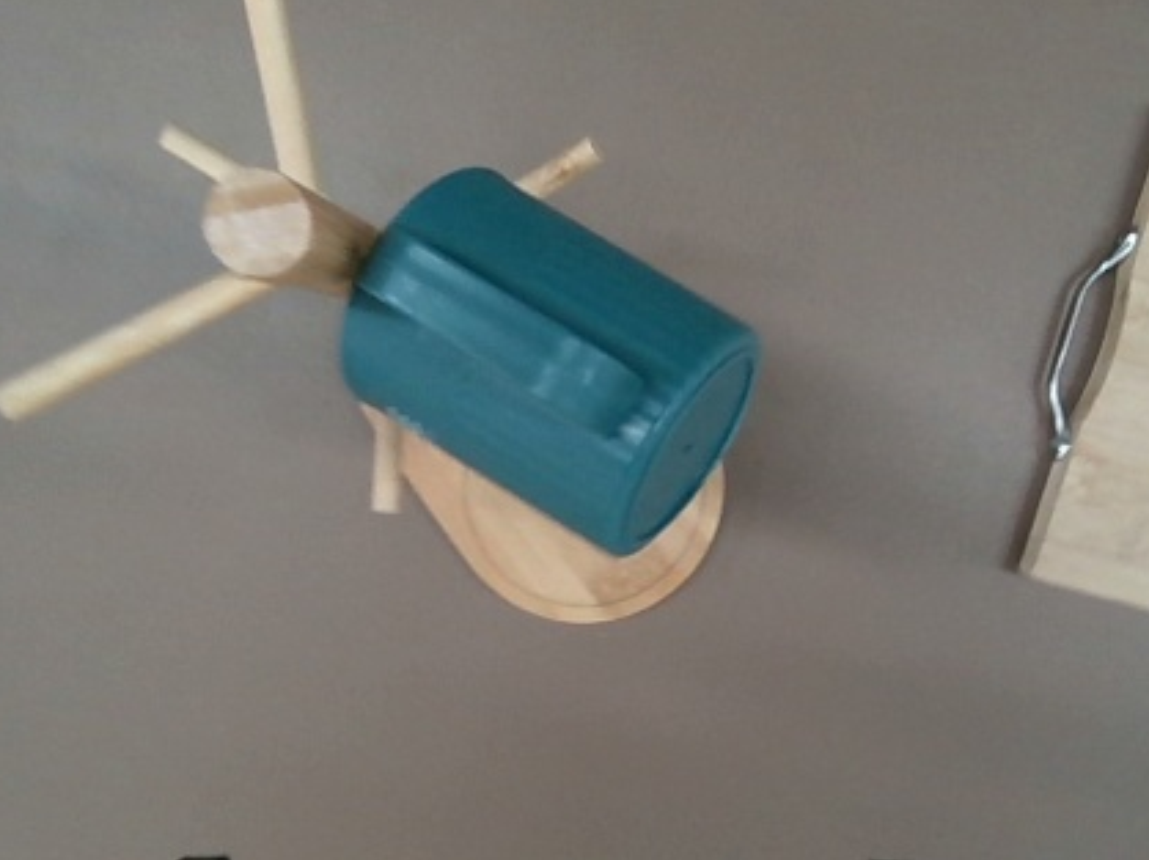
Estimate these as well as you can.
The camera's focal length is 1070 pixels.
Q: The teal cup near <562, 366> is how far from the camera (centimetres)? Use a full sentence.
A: Seen from the camera, the teal cup near <562, 366> lies at a depth of 26.5 cm.
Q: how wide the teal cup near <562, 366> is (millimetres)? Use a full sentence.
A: The true width of the teal cup near <562, 366> is 72 mm.
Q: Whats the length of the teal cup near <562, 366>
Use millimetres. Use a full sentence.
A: Physically, the teal cup near <562, 366> is about 119 mm in length.
